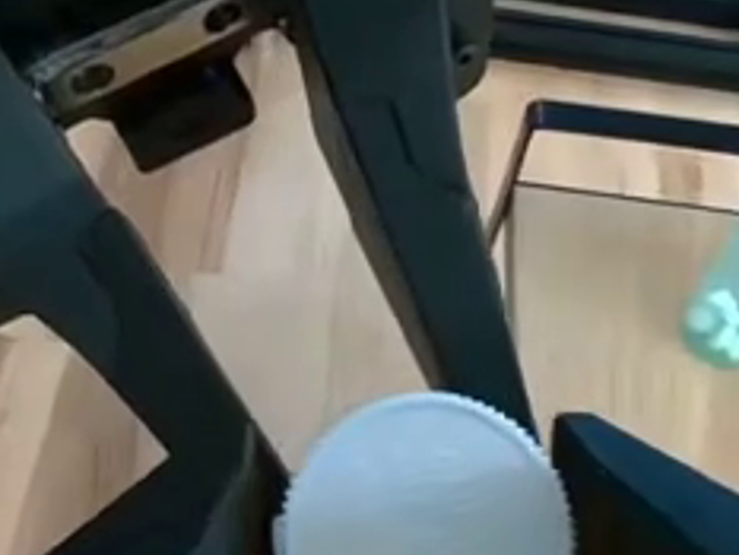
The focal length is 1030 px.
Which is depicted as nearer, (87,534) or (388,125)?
(87,534)

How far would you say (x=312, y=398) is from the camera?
43.6cm

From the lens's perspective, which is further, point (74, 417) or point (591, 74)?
point (591, 74)

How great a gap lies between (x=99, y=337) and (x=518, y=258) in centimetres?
19.4

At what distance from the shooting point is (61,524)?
0.388 m

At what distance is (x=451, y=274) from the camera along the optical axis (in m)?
0.129

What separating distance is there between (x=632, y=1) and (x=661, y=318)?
35.7cm

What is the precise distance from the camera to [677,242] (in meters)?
0.314

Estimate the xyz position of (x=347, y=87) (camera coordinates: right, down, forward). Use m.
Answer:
(-0.003, -0.023, 0.124)

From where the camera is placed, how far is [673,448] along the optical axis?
272 mm

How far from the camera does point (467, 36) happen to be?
5.82 inches

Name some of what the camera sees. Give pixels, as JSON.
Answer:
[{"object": "pale wood shelf", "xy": [686, 439]}]

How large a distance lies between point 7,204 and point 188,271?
349 millimetres

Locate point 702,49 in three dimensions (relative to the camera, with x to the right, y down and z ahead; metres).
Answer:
(0.185, -0.128, 0.582)

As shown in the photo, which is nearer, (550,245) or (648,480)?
(648,480)

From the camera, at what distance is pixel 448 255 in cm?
12.9

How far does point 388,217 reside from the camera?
5.01 inches

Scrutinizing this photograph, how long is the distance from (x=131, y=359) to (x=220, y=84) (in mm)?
45
